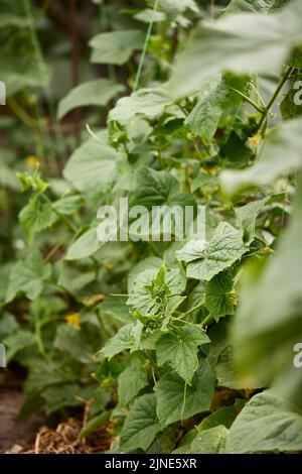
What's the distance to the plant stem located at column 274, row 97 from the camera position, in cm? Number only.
164.8
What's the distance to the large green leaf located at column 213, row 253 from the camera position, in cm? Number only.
159.4
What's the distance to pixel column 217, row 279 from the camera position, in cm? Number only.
160.6
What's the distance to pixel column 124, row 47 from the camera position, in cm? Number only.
225.0
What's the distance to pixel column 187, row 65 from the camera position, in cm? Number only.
118.5
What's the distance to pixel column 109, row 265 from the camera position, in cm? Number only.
213.0
